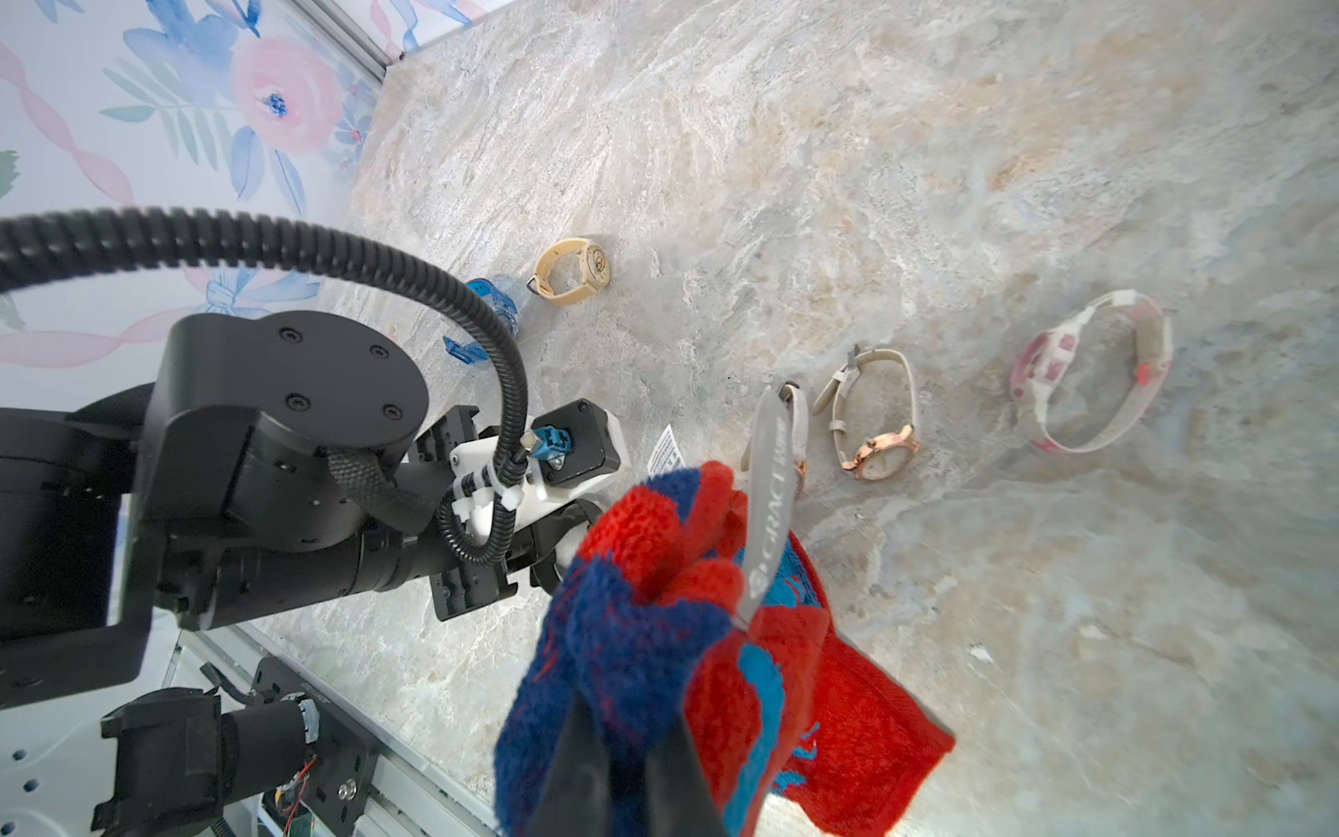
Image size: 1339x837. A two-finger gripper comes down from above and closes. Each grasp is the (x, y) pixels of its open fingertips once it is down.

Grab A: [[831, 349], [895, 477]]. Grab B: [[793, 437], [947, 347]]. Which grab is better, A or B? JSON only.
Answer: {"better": "A", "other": "blocked"}

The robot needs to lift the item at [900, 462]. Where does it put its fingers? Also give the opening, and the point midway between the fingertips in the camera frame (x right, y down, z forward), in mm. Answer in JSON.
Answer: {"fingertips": [[816, 448], [944, 403]], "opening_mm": 66, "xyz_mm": [128, 4, 253]}

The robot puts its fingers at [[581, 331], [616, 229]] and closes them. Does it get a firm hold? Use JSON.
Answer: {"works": true}

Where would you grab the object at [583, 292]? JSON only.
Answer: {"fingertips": [[556, 319], [588, 234]]}

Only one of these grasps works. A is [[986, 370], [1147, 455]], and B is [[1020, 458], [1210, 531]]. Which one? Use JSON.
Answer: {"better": "A", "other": "slips"}

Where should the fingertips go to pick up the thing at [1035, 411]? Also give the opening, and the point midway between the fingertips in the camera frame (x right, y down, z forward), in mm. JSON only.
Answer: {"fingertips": [[1001, 346], [1183, 413]], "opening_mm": 68, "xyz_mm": [205, -18, 216]}

